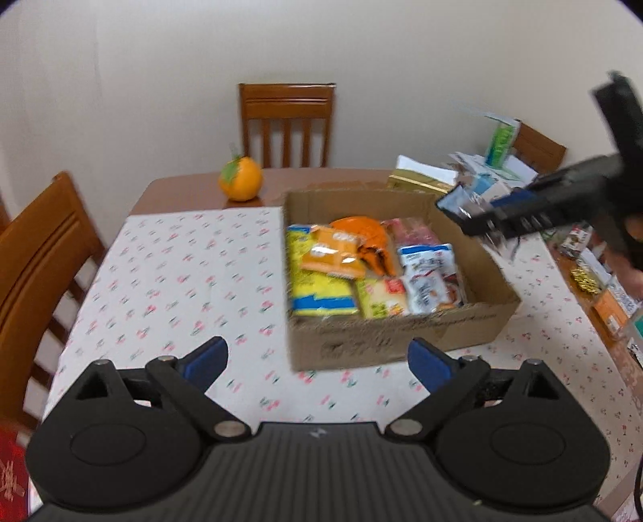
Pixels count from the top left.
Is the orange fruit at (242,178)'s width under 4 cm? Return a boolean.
False

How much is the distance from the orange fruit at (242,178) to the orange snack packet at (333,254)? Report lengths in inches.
10.1 in

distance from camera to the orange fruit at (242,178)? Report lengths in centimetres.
49.3 cm

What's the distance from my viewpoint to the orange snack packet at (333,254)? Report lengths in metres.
0.341 m

